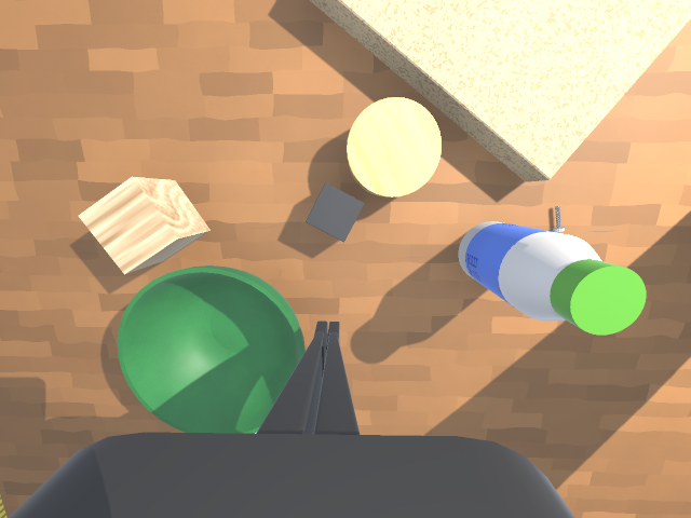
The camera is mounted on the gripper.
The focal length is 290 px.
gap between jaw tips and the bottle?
around 12 cm
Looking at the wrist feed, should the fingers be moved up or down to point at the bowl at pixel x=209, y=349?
down
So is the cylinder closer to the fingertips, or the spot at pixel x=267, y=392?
the spot at pixel x=267, y=392
